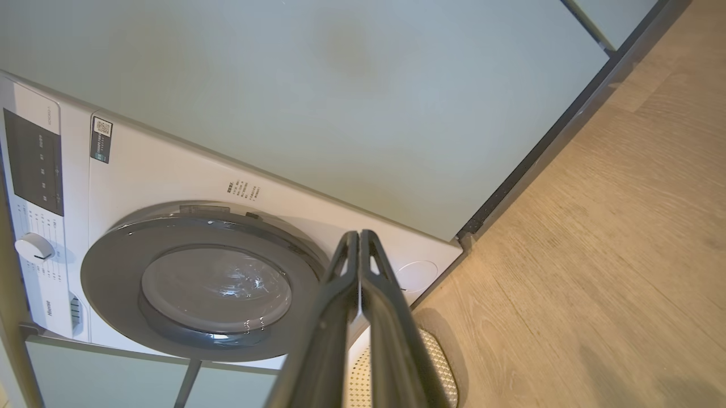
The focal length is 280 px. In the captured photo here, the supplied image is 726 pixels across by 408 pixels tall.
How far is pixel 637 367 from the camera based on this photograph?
13.13 inches

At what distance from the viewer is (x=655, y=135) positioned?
1.326ft

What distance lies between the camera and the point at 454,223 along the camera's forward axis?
56.2 cm

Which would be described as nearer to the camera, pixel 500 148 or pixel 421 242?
pixel 500 148

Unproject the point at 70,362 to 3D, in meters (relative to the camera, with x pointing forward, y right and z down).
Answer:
(0.641, -0.716, 0.396)

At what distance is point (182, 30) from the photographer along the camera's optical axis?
311 millimetres

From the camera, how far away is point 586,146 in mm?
496

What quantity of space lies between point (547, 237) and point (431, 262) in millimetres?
232

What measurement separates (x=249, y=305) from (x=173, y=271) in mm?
188

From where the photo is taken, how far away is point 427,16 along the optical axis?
34.9 cm

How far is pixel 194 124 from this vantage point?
37.3 cm

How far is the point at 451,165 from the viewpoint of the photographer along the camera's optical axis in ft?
1.583

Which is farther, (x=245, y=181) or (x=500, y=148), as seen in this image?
(x=500, y=148)

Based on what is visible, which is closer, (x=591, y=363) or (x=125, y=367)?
(x=591, y=363)

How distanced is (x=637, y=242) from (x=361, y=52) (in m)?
0.477

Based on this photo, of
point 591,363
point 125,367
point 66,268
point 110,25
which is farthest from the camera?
point 125,367

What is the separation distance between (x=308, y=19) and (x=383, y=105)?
14.5cm

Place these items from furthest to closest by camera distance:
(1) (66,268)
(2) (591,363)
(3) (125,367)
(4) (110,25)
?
(3) (125,367) > (1) (66,268) > (2) (591,363) > (4) (110,25)

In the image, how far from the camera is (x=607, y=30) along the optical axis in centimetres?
39.4

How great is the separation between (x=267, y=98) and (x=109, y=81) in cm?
18.5

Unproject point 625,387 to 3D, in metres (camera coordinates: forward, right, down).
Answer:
(0.336, 0.351, 0.242)

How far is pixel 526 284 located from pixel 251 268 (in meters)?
0.527

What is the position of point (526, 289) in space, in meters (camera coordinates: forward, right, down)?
(0.498, 0.306, 0.158)
